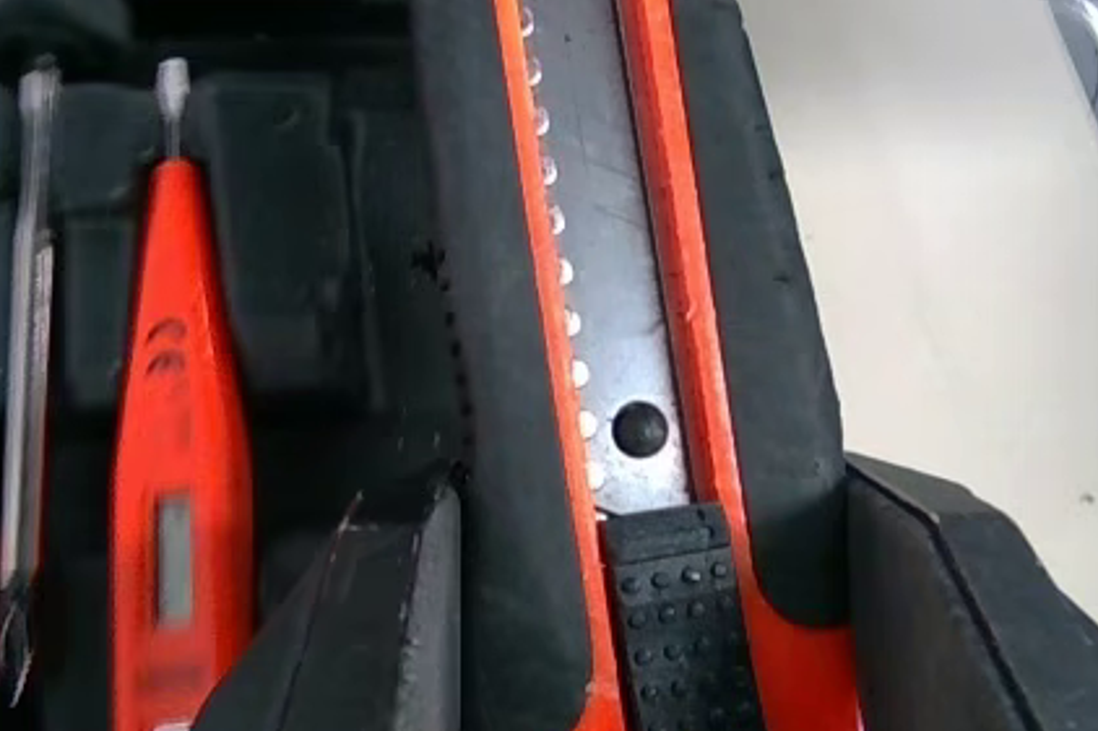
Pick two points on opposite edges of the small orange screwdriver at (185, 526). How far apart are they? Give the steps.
Physical span ≈ 1.8 cm
Edge pixels: (113, 526), (253, 526)
Span in the image = 253 - 113 = 140 px
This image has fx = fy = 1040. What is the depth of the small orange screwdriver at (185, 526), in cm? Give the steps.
Distance from the camera = focal length · physical span / span in the image = 1040 · 1.8 / 140 = 13.4 cm
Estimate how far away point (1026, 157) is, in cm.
20.4
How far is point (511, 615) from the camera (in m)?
0.09
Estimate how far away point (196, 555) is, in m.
0.13
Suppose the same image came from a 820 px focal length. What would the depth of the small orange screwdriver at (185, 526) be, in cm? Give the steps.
Distance from the camera = focal length · physical span / span in the image = 820 · 1.8 / 140 = 10.5 cm
